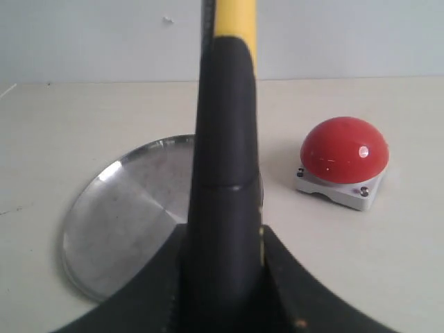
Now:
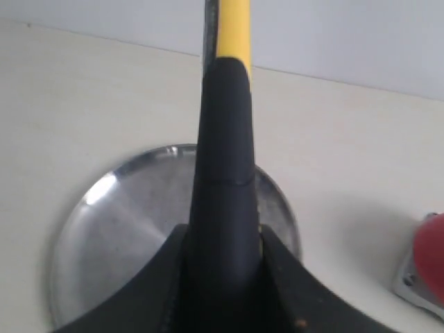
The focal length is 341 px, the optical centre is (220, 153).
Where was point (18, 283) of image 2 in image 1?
[36, 253]
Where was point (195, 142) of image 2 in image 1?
[181, 137]
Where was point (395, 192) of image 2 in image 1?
hidden
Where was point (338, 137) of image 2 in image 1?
[297, 116]
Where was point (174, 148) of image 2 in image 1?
[161, 141]
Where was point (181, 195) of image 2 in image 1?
[170, 172]
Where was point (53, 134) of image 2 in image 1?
[66, 149]
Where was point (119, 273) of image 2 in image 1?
[119, 232]
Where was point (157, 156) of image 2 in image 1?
[149, 147]
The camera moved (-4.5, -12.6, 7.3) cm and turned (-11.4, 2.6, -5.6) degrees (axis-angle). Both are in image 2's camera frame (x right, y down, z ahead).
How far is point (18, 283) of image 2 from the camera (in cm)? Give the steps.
Match in image 1: (36, 253)
Lens distortion: small
Without the rotation = (36, 253) rotated by (11.4, -2.6, 5.6) degrees = (16, 165)
Shift in y = 165 − 283 = -118 px
Pixels from centre = 165 − 153 = 12 px
Depth = (focal length × move down − pixels from centre × move ahead) ÷ shift = (341 × (-12.6) − 12 × 7.3) ÷ (-118) = (-4296.6 − 87.6) ÷ (-118) = -4384.2 ÷ (-118) = 37.2 cm
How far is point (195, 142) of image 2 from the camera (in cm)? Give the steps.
Match in image 1: (181, 137)
Lens distortion: small
Without the rotation = (181, 137) rotated by (11.4, -2.6, 5.6) degrees = (169, 62)
Shift in y = 62 − 142 = -80 px
Pixels from centre = 62 − 153 = -91 px
Depth = (focal length × move down − pixels from centre × move ahead) ÷ shift = (341 × (-12.6) − (-91) × 7.3) ÷ (-80) = (-4296.6 − (-664.3)) ÷ (-80) = -3632.3 ÷ (-80) = 45.4 cm
